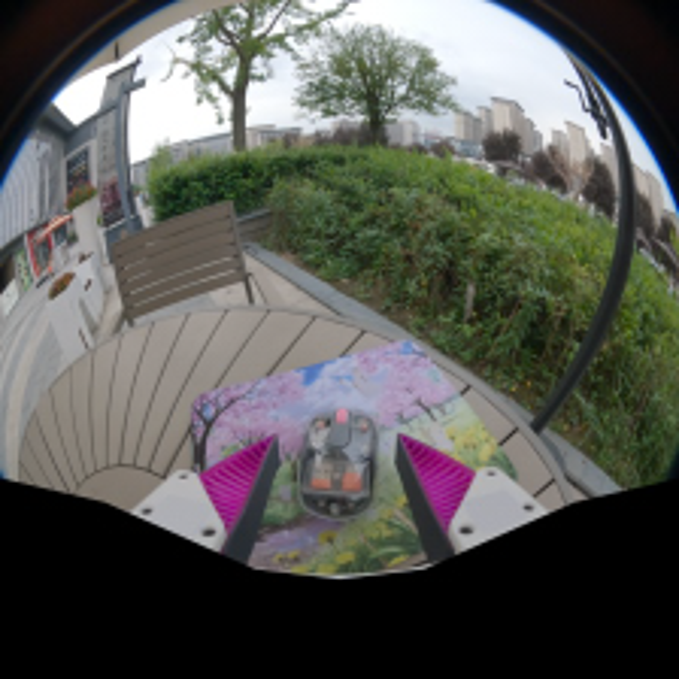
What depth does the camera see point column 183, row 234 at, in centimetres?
Around 73.3 cm.
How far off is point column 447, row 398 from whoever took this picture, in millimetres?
I'd estimate 246 mm.
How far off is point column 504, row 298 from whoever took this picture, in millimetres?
I'd estimate 1153 mm.
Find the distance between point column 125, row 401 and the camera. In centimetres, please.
24.8 cm.
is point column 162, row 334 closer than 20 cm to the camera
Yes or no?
no
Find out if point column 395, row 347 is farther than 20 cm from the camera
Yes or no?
yes
